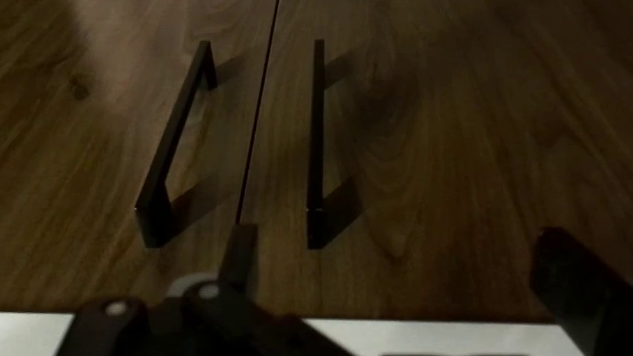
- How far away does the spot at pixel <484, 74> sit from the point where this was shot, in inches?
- 18.5 inches
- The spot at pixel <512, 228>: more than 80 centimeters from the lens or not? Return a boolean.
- false
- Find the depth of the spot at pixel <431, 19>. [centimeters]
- 55.6 centimeters
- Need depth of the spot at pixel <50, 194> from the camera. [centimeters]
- 35.1 centimeters
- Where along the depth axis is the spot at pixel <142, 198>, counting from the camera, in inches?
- 11.8 inches
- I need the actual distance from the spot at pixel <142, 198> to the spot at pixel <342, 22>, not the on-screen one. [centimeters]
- 33.7 centimeters
